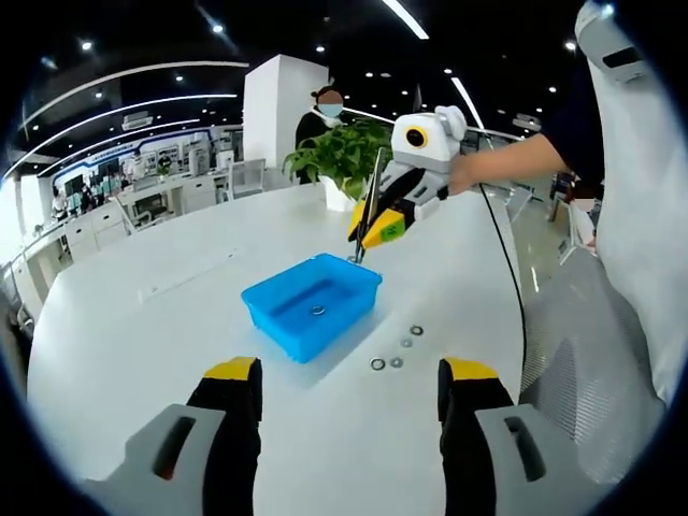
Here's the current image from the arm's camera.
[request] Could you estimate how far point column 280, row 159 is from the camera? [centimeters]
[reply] 286.9
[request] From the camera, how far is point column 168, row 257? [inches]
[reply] 18.2
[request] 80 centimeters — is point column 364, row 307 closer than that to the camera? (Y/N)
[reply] Y
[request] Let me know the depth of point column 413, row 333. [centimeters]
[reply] 29.5
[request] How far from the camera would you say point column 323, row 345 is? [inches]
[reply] 10.4
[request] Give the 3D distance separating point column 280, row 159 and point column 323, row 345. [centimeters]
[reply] 315.2
